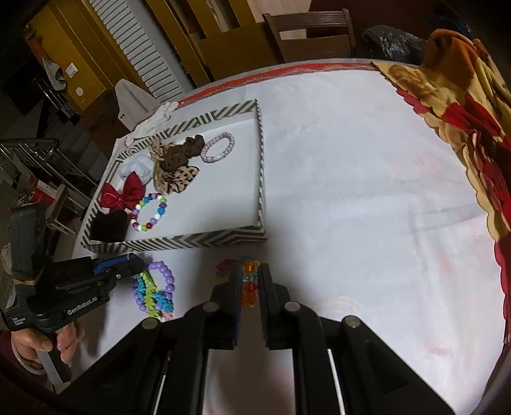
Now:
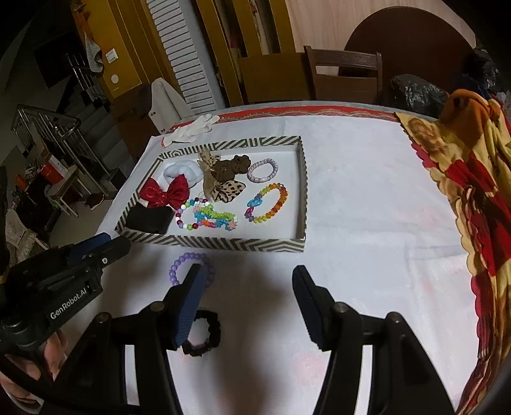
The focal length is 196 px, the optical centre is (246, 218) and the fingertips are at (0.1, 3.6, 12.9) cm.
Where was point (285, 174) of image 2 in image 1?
[243, 146]
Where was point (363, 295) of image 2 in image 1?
[357, 287]
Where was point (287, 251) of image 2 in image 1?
[246, 242]
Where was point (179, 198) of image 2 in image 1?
[134, 197]
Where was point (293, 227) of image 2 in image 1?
[252, 208]
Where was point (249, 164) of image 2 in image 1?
[203, 144]
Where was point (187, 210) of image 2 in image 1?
[143, 209]
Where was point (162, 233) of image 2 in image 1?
[119, 240]
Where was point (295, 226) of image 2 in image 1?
[254, 207]
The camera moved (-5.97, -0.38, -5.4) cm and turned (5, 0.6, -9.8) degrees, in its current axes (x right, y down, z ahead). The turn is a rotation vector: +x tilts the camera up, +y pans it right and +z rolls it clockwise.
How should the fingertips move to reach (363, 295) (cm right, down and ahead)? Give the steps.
In image 1: (357, 287)
Lens distortion: too large to triangulate
Depth by eye ≈ 19.1 cm
Right of the camera ≈ 14.0 cm
Down from the camera ≈ 9.2 cm
Offset = (right, down, depth) - fingertips = (14.0, 9.2, 19.1) - (0.1, 3.6, 12.9) = (13.9, 5.6, 6.2) cm
Between the fingers? no
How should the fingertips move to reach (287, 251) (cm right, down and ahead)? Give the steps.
In image 1: (246, 242)
Lens distortion: small
With the camera's turn undone = (246, 242) rotated by (-5, -0.6, 9.8) degrees = (238, 259)
Parallax in x = 238 - 287 = -49 px
Pixels from centre = 238 - 246 = -8 px
Depth = (focal length * move right - pixels from centre * move ahead) / parallax = (196 * (-5.97) - (-8) * (-5.4)) / (-49) = (-1170.12 - 43.2) / (-49) = -1213.32 / (-49) = 24.8 cm
Right of the camera ≈ 5.3 cm
Down from the camera ≈ 4.3 cm
Offset = (right, down, depth) - fingertips = (5.3, 4.3, 24.8) - (0.1, 3.6, 12.9) = (5.2, 0.7, 11.9) cm
Between the fingers? no
